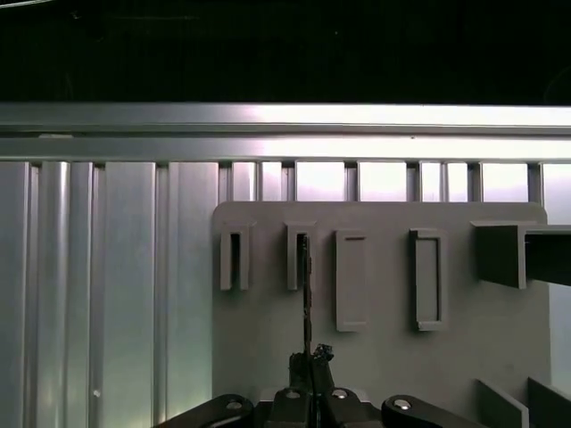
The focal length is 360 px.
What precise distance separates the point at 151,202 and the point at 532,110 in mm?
250

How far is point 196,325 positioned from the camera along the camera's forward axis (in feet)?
0.712

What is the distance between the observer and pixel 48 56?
995 millimetres

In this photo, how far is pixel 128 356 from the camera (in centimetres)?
21.7

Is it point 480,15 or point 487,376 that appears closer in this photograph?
point 487,376

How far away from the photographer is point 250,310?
0.214m

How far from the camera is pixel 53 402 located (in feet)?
0.708

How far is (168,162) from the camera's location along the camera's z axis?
22.1cm

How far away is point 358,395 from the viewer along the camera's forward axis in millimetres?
112

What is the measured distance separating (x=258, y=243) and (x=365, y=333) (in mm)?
85

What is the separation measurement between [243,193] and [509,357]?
0.193 m

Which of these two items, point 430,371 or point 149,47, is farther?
point 149,47

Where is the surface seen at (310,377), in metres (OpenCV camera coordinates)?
(0.010, 0.063, 0.139)

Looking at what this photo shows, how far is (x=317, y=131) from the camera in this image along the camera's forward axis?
225mm

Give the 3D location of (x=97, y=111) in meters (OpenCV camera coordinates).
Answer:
(-0.116, -0.067, 0.219)

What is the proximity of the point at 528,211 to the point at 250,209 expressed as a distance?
175 mm

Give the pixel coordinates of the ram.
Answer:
[305,295]
